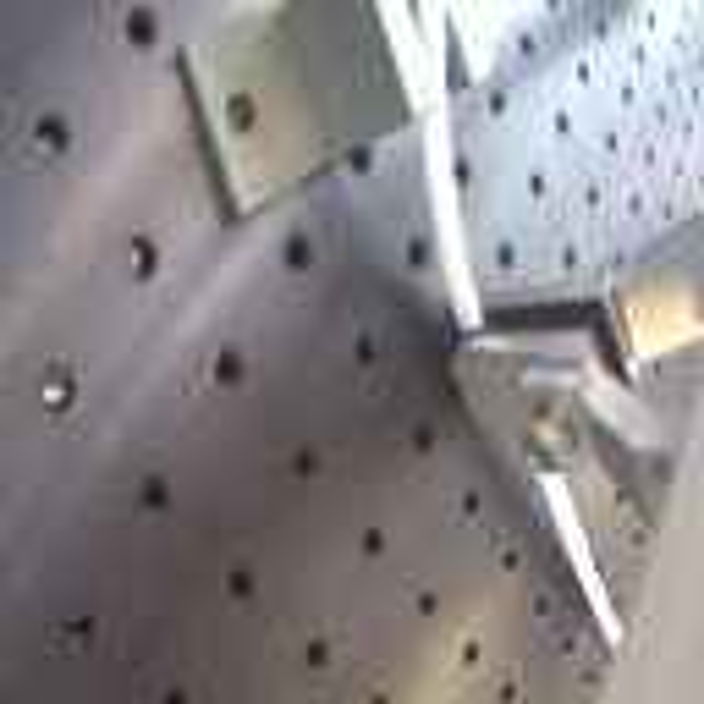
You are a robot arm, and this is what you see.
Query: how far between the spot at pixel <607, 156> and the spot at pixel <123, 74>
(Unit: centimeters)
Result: approx 17.5 centimeters
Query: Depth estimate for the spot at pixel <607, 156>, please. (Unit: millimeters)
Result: Looks like 203 millimeters.
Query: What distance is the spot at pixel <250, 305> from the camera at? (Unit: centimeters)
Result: The depth is 11.9 centimeters.
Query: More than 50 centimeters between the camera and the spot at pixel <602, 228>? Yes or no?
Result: no
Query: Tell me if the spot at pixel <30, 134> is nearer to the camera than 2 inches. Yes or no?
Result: no
